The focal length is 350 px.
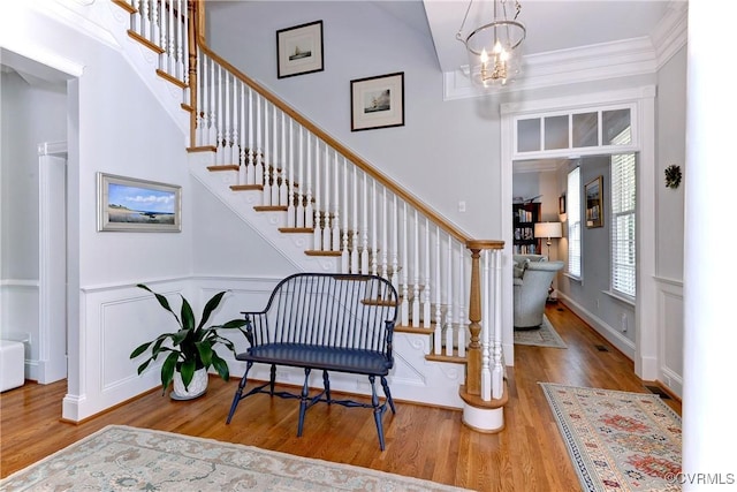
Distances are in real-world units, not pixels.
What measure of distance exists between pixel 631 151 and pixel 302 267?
305cm

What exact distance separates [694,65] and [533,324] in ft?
14.1

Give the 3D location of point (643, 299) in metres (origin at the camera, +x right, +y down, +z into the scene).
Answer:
(2.41, 0.46, 3.11)

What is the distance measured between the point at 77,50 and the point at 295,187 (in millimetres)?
1946

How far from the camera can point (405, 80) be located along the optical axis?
3.72m

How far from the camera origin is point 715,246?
0.93 metres

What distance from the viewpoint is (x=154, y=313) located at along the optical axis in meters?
3.01

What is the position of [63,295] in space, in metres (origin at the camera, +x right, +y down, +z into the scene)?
(-2.70, 0.44, 3.15)

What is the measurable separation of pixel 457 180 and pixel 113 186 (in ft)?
9.65

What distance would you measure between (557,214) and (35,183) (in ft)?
25.8

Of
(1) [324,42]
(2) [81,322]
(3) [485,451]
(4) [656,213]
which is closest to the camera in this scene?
(3) [485,451]

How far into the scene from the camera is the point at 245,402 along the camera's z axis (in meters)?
2.73

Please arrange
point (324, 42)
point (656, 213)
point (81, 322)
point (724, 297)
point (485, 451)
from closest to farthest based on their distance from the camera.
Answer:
point (724, 297)
point (485, 451)
point (81, 322)
point (656, 213)
point (324, 42)

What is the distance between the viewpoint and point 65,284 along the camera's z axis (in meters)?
3.14

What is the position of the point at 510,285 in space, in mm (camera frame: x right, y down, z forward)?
(1351, 372, 3369)

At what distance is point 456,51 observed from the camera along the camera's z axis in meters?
3.12

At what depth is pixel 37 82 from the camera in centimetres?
310

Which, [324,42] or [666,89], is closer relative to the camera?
[666,89]

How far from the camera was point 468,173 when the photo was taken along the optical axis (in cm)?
350

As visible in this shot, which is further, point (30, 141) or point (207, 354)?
point (30, 141)

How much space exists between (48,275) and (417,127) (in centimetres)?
365

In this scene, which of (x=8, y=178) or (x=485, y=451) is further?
(x=8, y=178)

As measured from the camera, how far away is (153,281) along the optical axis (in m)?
3.00
